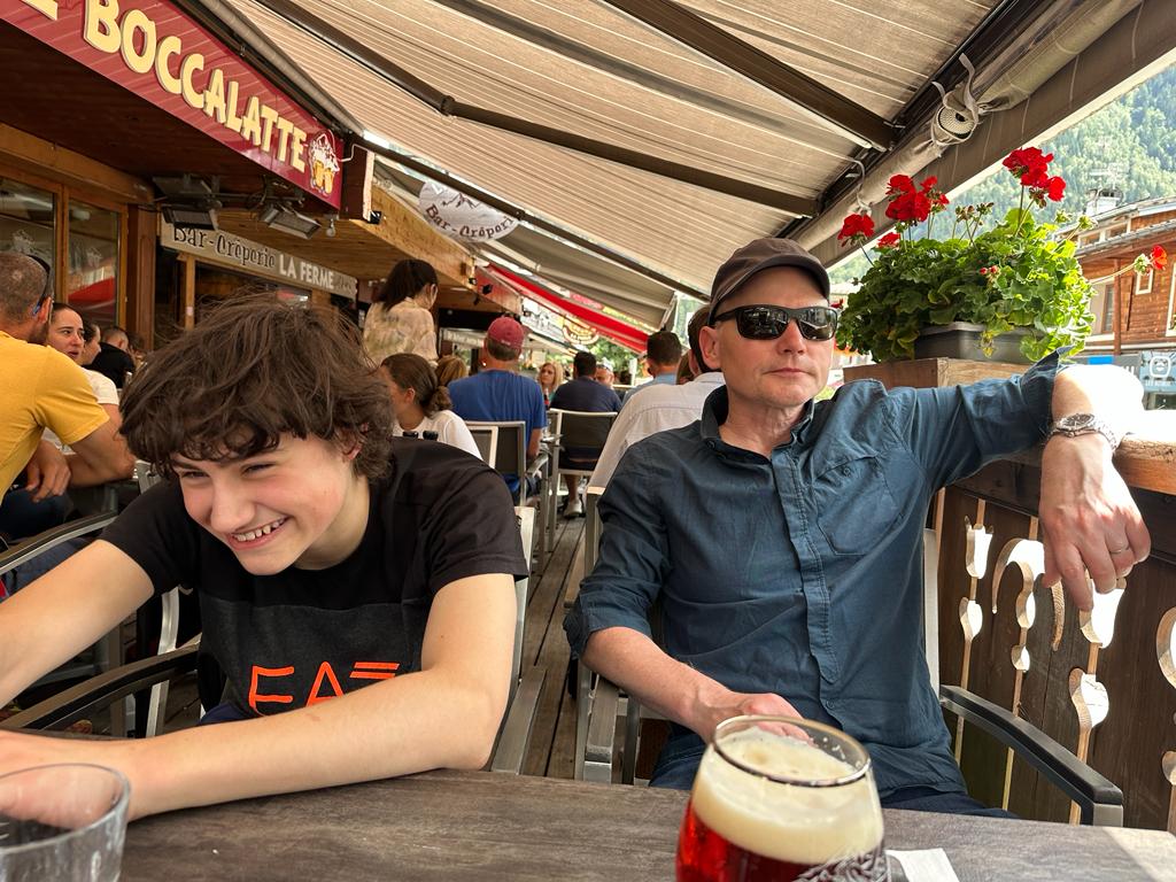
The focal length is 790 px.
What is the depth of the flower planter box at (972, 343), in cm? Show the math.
Edges: (917, 339), (1023, 345)
True span ≈ 30.3 cm
Apparent span = √((1023 - 917)² + (345 - 339)²) = 106 px
Depth = focal length × true span / apparent span = 790 × 30.3 / 106 = 225.8 cm
